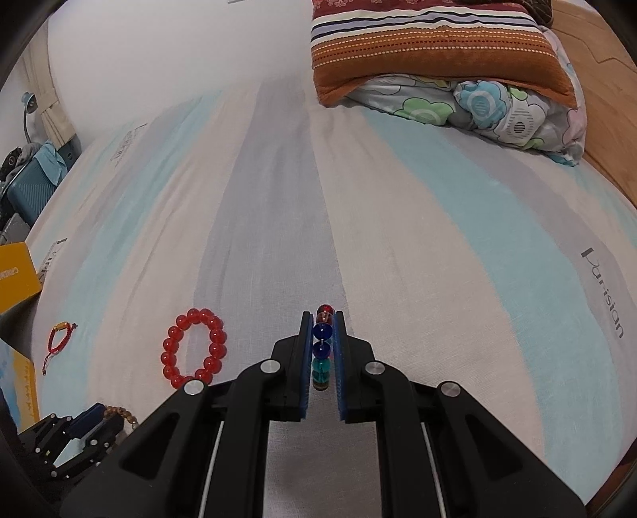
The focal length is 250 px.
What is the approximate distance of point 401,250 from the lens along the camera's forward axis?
24.1 centimetres

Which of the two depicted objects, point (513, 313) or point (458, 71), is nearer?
point (513, 313)

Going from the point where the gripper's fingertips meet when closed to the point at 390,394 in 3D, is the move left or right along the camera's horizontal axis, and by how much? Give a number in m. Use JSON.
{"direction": "right", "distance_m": 0.018}

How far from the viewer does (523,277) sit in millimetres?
202

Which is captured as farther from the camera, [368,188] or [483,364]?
[368,188]

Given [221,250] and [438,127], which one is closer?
[221,250]

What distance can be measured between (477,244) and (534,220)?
0.134 m

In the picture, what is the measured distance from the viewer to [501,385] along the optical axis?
0.143 meters

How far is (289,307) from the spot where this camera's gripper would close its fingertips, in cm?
8.7

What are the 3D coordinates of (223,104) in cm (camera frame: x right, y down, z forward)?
(-33.2, -50.7, 63.2)

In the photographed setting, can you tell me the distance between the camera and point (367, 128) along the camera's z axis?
0.459 metres

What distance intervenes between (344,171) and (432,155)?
0.172 meters

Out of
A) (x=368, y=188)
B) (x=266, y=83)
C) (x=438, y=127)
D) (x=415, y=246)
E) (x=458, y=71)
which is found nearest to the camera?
(x=415, y=246)

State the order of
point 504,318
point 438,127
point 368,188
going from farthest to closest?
point 438,127
point 368,188
point 504,318

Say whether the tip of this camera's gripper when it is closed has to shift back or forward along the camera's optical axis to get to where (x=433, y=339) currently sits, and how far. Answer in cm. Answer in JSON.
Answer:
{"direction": "forward", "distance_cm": 5.0}

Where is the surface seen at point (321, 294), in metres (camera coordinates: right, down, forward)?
(-0.003, 0.031, 0.216)

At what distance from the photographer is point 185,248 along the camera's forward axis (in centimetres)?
26.7

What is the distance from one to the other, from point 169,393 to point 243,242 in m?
0.178

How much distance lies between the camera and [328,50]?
43.0cm

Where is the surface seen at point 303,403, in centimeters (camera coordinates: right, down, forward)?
(-0.7, 4.3, 6.5)

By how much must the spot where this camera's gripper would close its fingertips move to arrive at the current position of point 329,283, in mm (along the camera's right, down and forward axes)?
(3, -15, 93)

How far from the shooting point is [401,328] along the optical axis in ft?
0.619

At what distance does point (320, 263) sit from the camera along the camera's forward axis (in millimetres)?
238

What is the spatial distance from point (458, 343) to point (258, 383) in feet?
0.566

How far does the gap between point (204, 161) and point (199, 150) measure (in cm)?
7.5

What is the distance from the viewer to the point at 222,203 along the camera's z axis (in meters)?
0.320

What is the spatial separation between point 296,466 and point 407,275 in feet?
0.618
